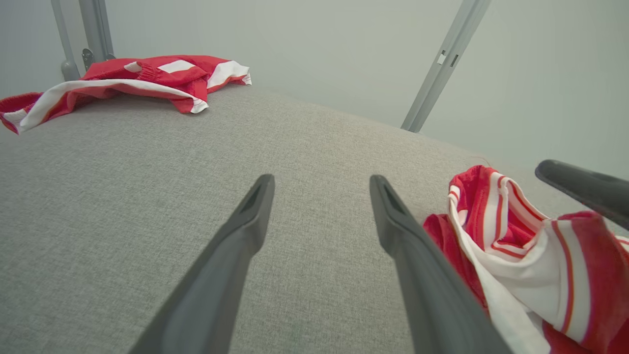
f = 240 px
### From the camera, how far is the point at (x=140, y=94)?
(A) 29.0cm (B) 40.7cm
(A) 29.0cm

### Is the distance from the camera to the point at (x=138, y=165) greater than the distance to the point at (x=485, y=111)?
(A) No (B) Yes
(A) No

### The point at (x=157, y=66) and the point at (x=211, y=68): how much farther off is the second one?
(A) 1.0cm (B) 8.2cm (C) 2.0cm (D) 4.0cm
(B) 8.2cm

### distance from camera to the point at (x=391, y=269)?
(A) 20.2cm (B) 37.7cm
(A) 20.2cm

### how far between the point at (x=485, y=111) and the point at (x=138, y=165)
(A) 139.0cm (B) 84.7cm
(B) 84.7cm

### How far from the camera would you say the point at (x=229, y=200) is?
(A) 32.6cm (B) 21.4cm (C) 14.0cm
(B) 21.4cm

